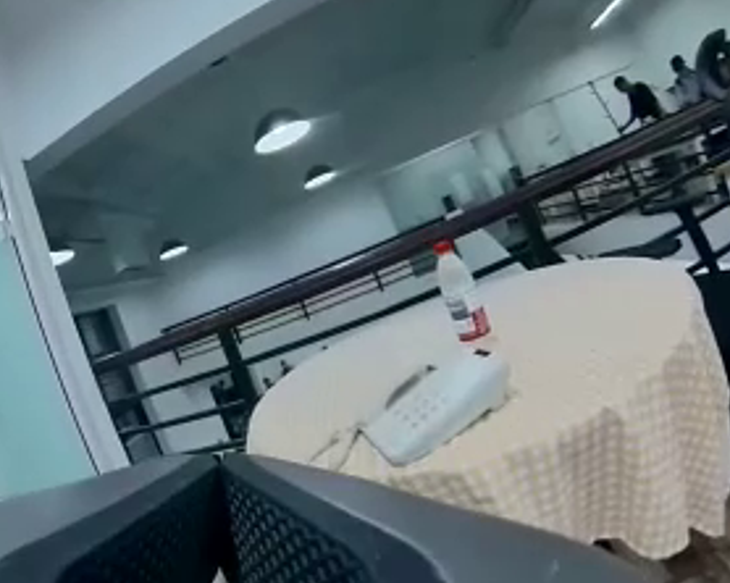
what depth is the spot at [224, 43] at
I'd estimate 5.0 ft.
What's the depth to the spot at [72, 6]?
Roughly 4.7 ft.
Is it more than 2 ft from the camera to the spot at [353, 340]? Return a boolean.
True
Quick one: depth of the spot at [387, 481]?
Maybe 1.7 ft.
Camera-to-spot at [521, 282] range?
That's 3.9 ft.
The spot at [445, 248] vs the spot at [30, 408], which is nearer the lens?
It looks like the spot at [445, 248] is nearer.
Determine the distance from the spot at [224, 43] to the spot at [387, 481].
Approximately 6.0 ft.
Q: distance between the spot at [445, 248] and the spot at [72, 6]?
Roughly 7.6 ft.
